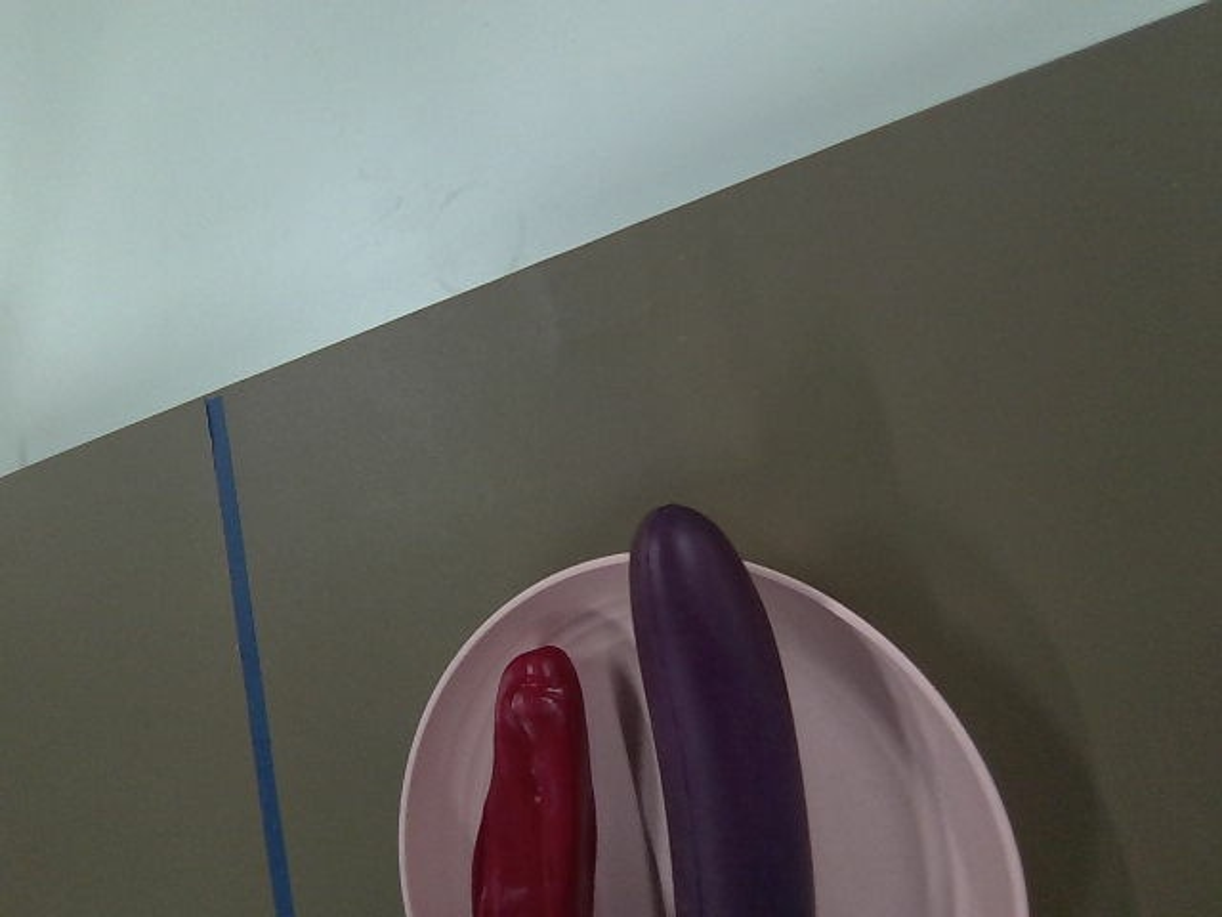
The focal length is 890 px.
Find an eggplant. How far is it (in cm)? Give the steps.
Location: (707, 644)
Edge pixels: (652, 724), (790, 703)
Size in pixels = sqrt((790 - 652)**2 + (724 - 703)**2) = 140 px
Actual size ~ 3.8 cm
Depth = focal length * actual size / size in pixels = 890 * 3.8 / 140 = 24.2 cm
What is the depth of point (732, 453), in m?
0.298
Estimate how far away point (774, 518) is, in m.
0.291
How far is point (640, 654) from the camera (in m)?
0.251
